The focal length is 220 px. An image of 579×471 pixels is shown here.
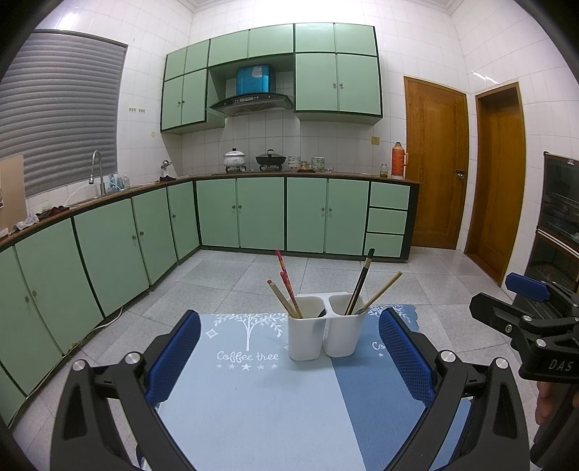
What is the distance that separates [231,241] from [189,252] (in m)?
0.455

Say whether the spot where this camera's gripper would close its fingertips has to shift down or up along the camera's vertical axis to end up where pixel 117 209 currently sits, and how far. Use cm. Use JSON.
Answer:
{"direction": "up", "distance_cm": 27.1}

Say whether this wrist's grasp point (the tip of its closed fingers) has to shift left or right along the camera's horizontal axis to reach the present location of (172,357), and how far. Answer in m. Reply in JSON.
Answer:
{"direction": "left", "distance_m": 0.051}

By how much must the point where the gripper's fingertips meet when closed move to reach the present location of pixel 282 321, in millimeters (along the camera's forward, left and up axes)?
(405, 18, -153)

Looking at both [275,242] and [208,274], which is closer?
[208,274]

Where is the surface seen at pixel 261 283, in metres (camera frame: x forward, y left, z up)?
(1.708, 0.218, -0.289)

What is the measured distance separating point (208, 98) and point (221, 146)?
661 millimetres

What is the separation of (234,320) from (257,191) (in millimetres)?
1616

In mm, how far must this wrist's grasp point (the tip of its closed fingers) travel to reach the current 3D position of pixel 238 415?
312

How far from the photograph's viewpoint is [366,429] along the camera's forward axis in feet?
0.840

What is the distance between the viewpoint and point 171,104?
6.088 feet

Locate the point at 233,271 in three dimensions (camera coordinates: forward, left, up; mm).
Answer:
(1873, 486, -217)

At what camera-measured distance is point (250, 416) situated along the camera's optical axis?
11.40 inches

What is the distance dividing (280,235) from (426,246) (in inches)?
72.64

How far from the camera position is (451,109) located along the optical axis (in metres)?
1.718

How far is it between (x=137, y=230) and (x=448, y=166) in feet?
10.376

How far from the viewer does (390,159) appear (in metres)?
2.139

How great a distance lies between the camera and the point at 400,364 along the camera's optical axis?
0.279 feet

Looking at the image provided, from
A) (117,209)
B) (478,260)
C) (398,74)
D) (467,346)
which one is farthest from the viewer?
(478,260)

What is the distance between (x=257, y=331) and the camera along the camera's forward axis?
496 mm

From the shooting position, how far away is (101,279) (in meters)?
1.020

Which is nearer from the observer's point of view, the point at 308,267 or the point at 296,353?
the point at 296,353

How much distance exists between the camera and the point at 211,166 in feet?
8.233

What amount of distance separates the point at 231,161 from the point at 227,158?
4.5cm

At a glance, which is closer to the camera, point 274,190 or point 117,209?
point 117,209

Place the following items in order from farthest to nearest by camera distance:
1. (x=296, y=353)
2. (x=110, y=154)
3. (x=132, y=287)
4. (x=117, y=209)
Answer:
(x=110, y=154) > (x=132, y=287) > (x=117, y=209) > (x=296, y=353)

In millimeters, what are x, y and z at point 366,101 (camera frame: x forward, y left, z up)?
(1585, -685, 1285)
